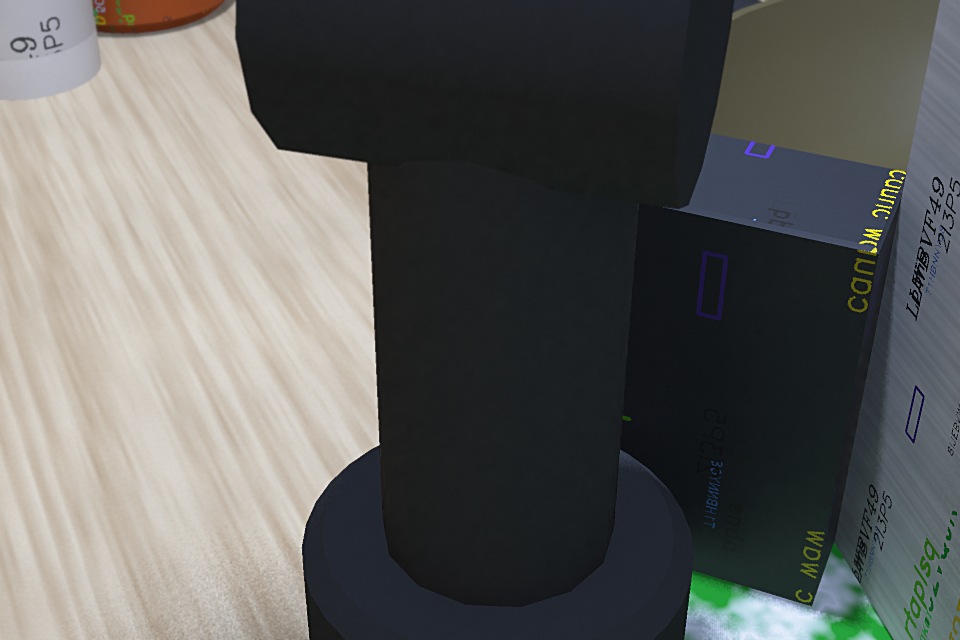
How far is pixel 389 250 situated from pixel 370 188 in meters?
0.01

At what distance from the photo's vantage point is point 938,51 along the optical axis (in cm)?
24.6

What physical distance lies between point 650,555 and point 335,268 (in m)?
0.17

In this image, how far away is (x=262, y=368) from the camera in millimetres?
370

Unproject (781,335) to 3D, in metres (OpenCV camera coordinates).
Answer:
(0.055, 0.003, 0.266)

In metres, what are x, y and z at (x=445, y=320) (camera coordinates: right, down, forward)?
(-0.005, 0.000, 0.219)

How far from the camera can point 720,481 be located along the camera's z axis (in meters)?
0.29

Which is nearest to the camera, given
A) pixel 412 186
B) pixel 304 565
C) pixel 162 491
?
pixel 412 186

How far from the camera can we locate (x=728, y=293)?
0.27 metres

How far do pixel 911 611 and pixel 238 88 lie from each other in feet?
1.02

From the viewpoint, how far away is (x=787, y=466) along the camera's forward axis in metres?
0.28

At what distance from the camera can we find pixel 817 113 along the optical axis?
0.45m

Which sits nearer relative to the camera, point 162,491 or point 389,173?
point 389,173

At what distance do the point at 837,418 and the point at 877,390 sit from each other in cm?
1.8

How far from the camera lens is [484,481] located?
23.5 centimetres

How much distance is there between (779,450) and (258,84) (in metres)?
0.13

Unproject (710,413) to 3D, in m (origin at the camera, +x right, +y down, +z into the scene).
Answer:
(0.045, 0.018, 0.283)

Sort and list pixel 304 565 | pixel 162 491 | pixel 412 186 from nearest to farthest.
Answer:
1. pixel 412 186
2. pixel 304 565
3. pixel 162 491

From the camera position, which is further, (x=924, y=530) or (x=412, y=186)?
(x=924, y=530)

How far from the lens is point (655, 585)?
255 mm

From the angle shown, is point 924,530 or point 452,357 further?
point 924,530

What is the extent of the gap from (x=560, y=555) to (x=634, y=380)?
51mm

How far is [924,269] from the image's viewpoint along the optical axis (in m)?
0.26
